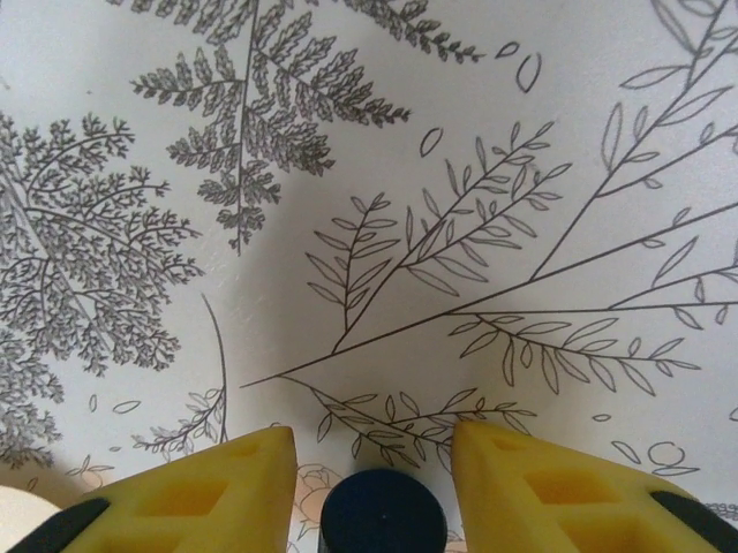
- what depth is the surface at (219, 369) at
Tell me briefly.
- The surface at (219, 369) sits about 98 mm away.
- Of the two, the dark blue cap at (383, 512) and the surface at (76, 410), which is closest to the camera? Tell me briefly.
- It looks like the dark blue cap at (383, 512) is nearer.
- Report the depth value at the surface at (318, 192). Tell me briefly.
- Depth: 78 mm.
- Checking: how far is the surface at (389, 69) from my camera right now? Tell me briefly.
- The surface at (389, 69) sits about 68 mm away.
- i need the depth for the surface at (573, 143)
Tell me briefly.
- 67 mm or so.
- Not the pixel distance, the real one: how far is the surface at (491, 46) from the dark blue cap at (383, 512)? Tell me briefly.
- About 83 mm.
